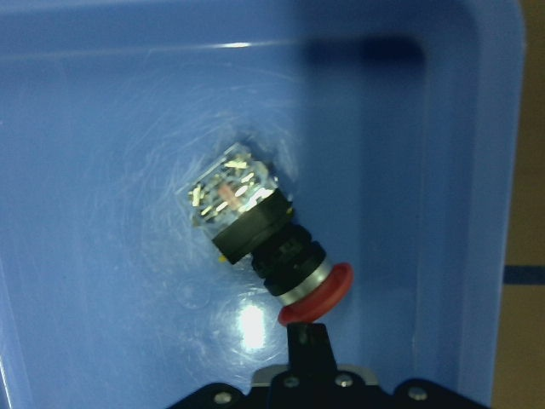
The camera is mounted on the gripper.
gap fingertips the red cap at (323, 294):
0.023 m
